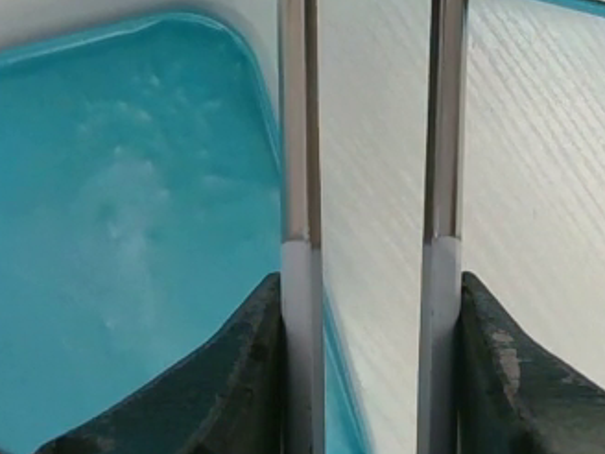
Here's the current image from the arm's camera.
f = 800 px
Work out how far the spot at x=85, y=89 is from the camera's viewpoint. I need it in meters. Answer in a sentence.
In this image, the depth of the spot at x=85, y=89 is roughly 0.241 m.
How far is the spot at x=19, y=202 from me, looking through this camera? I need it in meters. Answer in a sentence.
From the viewpoint of this photo, the spot at x=19, y=202 is 0.250 m away.
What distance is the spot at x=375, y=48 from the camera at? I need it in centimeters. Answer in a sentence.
The depth of the spot at x=375, y=48 is 23.7 cm.
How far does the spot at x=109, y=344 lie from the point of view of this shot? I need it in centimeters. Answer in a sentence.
The z-distance from the camera to the spot at x=109, y=344 is 26.3 cm.
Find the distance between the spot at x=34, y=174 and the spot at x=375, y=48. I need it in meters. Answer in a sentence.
The spot at x=34, y=174 and the spot at x=375, y=48 are 0.109 m apart.
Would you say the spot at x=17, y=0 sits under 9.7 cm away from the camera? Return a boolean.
false
